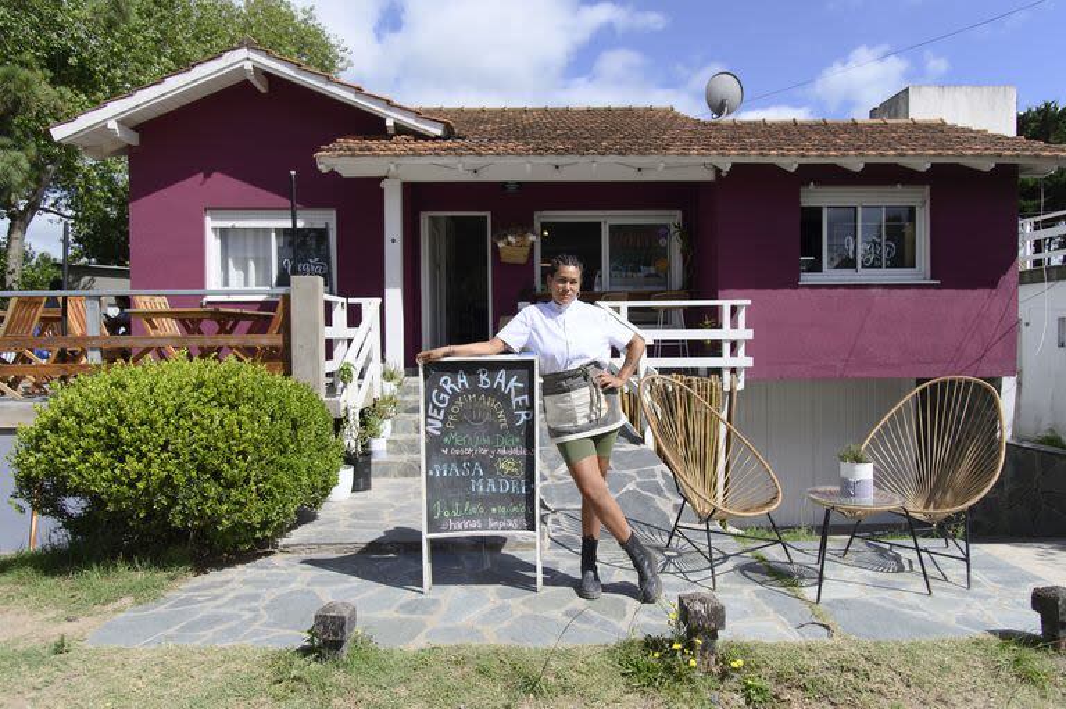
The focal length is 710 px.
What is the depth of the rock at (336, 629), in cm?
330.5
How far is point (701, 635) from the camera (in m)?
3.26
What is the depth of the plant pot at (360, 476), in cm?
680.5
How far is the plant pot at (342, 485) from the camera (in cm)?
645.7
